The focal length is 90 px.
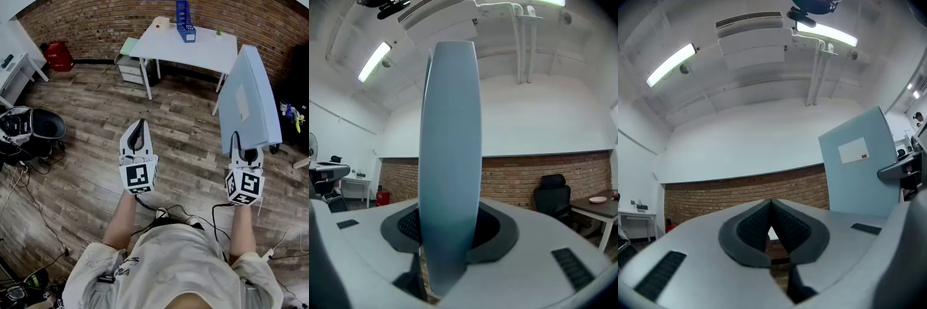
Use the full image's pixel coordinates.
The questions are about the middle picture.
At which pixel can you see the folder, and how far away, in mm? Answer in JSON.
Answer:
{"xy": [451, 150], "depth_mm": 68}

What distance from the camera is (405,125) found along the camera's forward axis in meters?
1.979

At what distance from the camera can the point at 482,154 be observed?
4.054ft

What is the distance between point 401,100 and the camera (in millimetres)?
2114

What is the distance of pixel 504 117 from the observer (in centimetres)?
126.5

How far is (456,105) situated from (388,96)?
3254mm

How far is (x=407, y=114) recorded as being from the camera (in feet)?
6.807

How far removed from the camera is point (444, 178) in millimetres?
67

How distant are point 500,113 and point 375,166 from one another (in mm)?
3465

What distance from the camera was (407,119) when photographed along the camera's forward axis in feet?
6.591

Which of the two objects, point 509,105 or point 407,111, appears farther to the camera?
point 407,111

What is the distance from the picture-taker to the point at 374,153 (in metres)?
2.048

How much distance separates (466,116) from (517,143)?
1.281 m

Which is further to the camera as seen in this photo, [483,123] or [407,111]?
[407,111]

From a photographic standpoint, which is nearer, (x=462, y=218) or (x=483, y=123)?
(x=462, y=218)

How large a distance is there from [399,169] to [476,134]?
2391 mm

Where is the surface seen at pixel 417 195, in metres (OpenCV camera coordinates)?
(-0.867, 0.793, 1.528)

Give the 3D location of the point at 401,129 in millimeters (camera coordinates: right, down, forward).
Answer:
(-1579, -653, 1982)
